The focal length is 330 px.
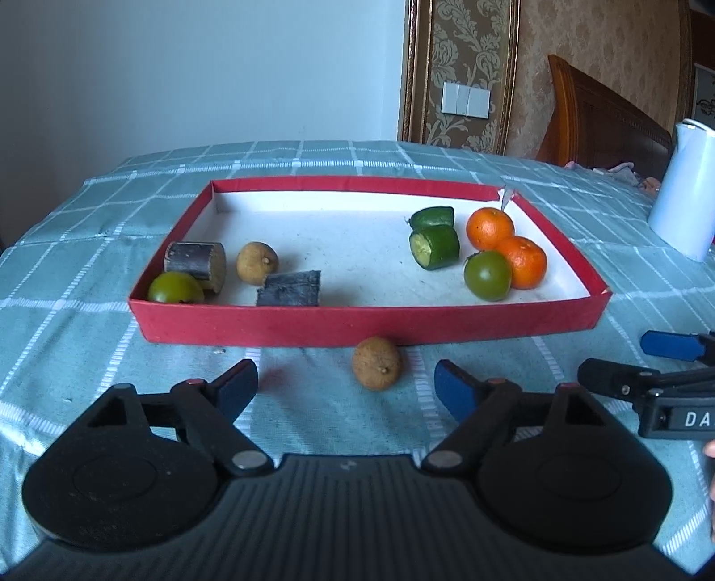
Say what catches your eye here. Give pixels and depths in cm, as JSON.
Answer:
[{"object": "round brown longan", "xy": [376, 362], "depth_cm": 15.3}, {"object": "red shallow cardboard tray", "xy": [366, 324], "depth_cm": 16.9}, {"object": "green checked tablecloth", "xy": [313, 402], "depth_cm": 15.7}]

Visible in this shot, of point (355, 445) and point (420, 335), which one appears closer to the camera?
point (355, 445)

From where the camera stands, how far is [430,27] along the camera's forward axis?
0.65 metres

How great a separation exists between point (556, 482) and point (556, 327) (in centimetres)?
17.6

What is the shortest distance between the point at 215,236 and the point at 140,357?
0.14 metres

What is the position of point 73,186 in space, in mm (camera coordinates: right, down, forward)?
(-732, -256, 635)

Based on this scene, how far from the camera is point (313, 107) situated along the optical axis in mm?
770

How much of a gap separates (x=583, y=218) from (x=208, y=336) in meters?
0.48

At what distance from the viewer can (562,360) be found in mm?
179

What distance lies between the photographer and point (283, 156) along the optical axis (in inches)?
19.66

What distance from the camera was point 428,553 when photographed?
36 millimetres

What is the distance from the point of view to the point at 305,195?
316 millimetres

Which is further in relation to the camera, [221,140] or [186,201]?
[221,140]

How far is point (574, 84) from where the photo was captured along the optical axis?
33.43 inches

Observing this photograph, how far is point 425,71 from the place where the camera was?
71.8 centimetres

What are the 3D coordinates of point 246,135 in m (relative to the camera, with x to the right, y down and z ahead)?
(-0.258, -0.372, 0.756)

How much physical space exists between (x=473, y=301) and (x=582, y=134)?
3.955ft

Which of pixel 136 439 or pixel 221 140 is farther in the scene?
pixel 221 140
